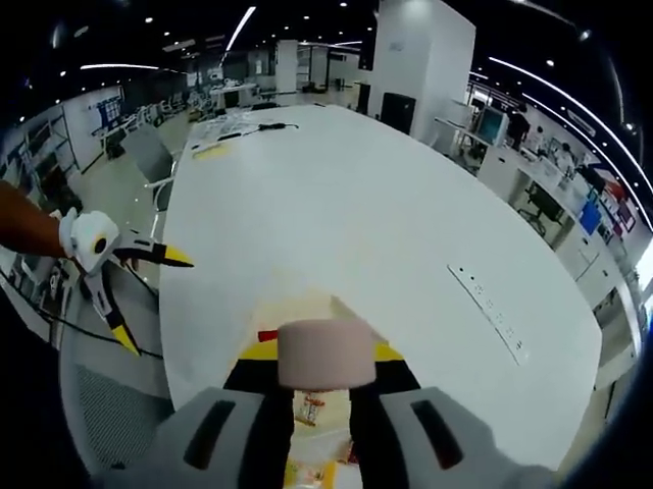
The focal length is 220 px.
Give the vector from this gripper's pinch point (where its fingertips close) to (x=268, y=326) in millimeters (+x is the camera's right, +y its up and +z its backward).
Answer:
(-94, -64, -174)

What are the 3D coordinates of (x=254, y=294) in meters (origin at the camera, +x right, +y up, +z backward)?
(-0.119, -0.082, -0.352)

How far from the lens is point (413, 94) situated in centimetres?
205.8

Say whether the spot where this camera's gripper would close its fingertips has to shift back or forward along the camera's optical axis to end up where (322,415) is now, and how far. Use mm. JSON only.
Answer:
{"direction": "forward", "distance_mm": 95}

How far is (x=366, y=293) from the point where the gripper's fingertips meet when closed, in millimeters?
249

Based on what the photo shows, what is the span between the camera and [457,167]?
830mm

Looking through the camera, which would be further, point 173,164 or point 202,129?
point 173,164

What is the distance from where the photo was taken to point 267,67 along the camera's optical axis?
4460 millimetres

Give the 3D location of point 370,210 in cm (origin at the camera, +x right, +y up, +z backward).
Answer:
(11.9, 9.4, -53.1)

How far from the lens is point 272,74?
4.643m

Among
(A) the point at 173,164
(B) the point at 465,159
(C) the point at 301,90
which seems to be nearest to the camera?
(A) the point at 173,164

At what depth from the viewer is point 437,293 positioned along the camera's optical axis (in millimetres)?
370

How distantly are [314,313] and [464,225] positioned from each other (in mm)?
494

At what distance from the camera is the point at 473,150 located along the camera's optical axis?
2585 mm

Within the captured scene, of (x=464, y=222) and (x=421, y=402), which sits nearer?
(x=421, y=402)

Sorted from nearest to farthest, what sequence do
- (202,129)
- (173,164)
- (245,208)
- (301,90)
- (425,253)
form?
(425,253) → (245,208) → (202,129) → (173,164) → (301,90)

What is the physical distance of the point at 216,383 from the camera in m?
0.240

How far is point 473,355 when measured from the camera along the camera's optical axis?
280mm

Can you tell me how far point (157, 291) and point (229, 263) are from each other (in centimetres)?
17.2

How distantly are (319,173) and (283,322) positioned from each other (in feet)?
1.580

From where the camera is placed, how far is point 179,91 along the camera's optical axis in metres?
4.066

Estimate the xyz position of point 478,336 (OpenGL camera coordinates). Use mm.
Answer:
(291, -169, -303)

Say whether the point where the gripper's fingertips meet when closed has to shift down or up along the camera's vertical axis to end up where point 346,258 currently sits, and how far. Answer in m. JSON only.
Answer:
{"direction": "up", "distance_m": 0.034}

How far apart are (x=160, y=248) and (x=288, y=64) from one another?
6.791 meters

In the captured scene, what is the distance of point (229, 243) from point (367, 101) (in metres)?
3.450

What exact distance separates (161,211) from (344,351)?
1.522 meters

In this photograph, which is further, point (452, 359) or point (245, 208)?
point (245, 208)
